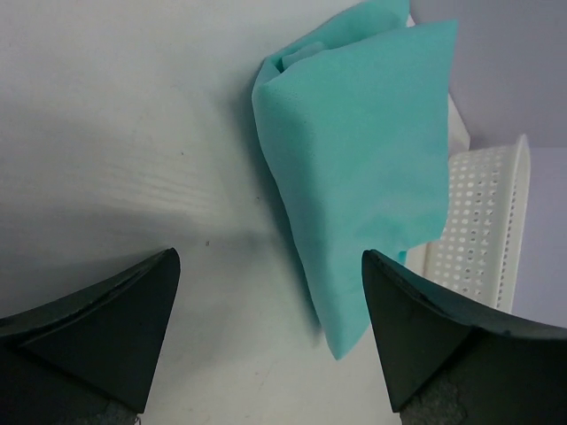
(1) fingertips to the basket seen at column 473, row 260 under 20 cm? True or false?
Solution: False.
